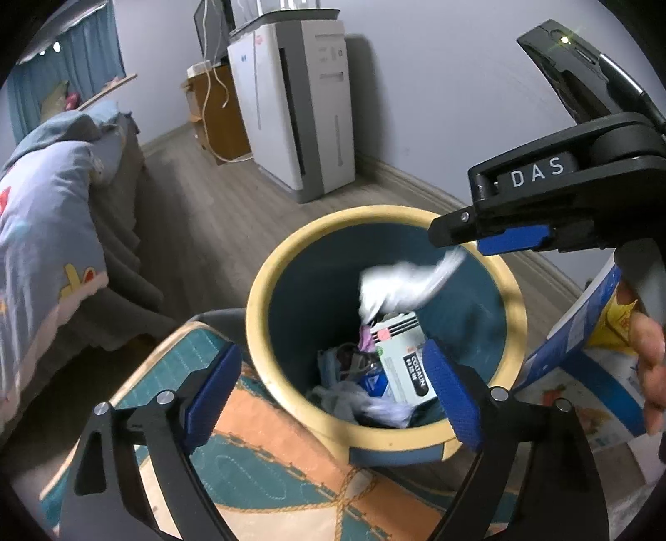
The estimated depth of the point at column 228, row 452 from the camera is 6.4 in.
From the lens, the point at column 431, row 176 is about 25.6 in away.
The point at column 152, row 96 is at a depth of 63.0 in.
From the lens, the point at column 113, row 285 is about 13.4 in away.
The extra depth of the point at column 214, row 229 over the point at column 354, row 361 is 14.7 in.
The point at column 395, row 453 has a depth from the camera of 5.3 in.
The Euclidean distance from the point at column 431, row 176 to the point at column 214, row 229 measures 26.8 in.
